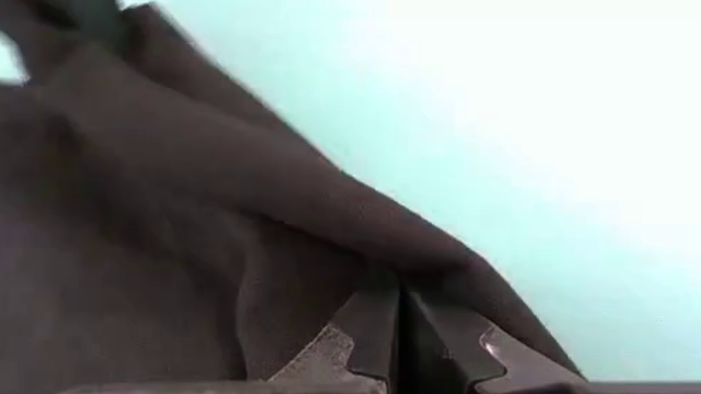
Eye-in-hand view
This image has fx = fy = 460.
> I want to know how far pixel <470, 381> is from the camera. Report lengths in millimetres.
58 mm
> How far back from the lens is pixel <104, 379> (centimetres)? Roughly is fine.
15 cm
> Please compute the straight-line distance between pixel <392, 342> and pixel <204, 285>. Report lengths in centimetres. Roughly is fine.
10 cm
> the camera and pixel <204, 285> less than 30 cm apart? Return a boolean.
True
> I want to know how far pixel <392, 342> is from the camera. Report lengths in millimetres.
71 mm
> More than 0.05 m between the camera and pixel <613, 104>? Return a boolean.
True
